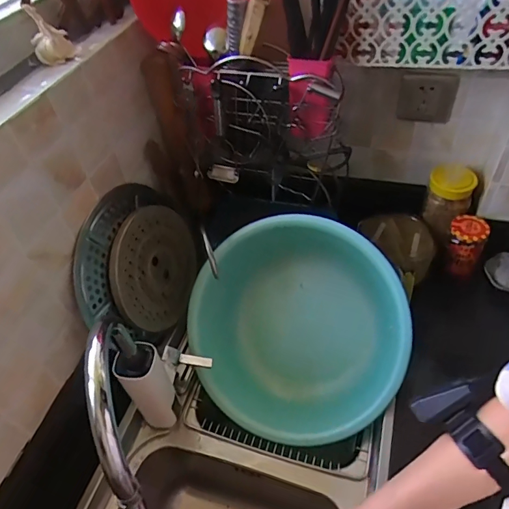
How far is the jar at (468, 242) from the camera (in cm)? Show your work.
Edge pixels: (472, 215), (463, 277)
Real size: about 11.9 cm
Apparent size = sqrt((472 - 463)^2 + (277 - 215)^2) = 63 px
Focal length: about 420 px
Distance = focal length * real size / apparent size = 420 * 11.9 / 63 = 79.3 cm
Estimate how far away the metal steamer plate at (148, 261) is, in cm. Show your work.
Edge pixels: (152, 205), (153, 333)
Real size: about 22.8 cm
Apparent size = sqrt((153 - 152)^2 + (333 - 205)^2) = 128 px
Distance = focal length * real size / apparent size = 420 * 22.8 / 128 = 74.8 cm
